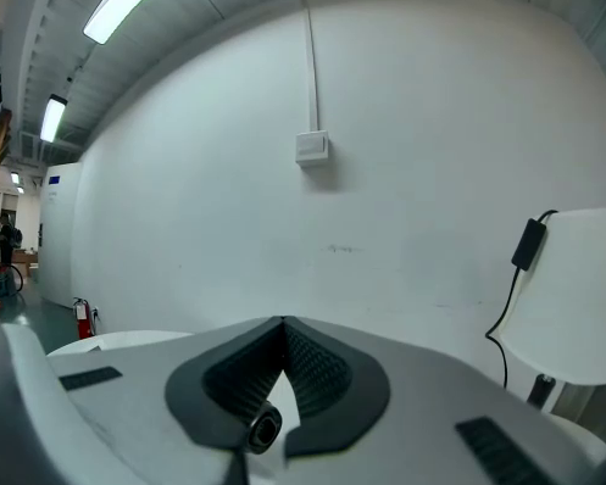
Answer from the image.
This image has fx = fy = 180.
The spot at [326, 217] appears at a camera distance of 47.5 cm.
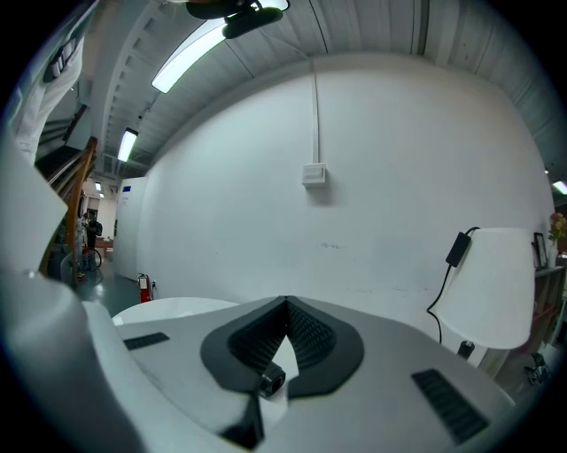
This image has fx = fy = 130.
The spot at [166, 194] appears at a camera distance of 118.0 cm.
